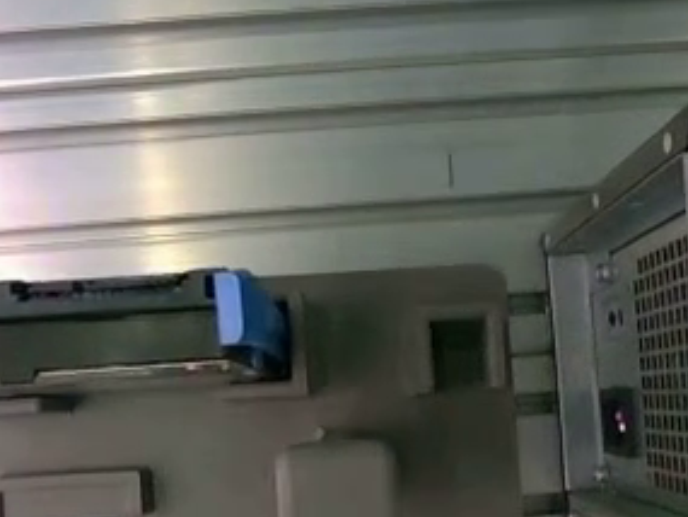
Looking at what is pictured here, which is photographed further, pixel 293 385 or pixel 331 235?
pixel 331 235

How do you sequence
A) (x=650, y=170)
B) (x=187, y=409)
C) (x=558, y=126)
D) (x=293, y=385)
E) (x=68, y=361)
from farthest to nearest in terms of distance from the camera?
(x=558, y=126), (x=187, y=409), (x=293, y=385), (x=650, y=170), (x=68, y=361)

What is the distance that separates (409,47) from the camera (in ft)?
1.300

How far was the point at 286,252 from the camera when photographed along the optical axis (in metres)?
0.384

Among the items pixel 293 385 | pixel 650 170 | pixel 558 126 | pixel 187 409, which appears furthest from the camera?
pixel 558 126

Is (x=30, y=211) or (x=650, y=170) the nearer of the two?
(x=650, y=170)

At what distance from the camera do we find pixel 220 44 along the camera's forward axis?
397 millimetres

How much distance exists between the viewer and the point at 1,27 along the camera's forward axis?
399 millimetres

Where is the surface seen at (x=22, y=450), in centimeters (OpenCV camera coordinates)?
(-12.3, 7.4, 36.4)

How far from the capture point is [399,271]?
1.235ft

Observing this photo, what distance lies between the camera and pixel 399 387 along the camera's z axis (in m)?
0.368

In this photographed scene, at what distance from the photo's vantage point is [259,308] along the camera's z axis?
8.76 inches

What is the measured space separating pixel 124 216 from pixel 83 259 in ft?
0.078

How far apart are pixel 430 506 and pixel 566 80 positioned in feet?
0.587

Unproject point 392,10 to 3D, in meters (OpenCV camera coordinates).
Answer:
(0.020, -0.099, 0.399)

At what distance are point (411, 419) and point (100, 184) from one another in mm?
155

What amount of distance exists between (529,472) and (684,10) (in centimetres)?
19.8

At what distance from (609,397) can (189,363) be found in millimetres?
179

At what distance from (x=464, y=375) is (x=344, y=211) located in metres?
0.084

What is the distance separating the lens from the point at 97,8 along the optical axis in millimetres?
400

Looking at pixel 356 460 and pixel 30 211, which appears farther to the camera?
pixel 30 211

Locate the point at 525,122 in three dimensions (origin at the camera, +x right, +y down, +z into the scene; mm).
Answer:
(73, -54, 391)

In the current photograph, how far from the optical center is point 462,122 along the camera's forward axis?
392 mm
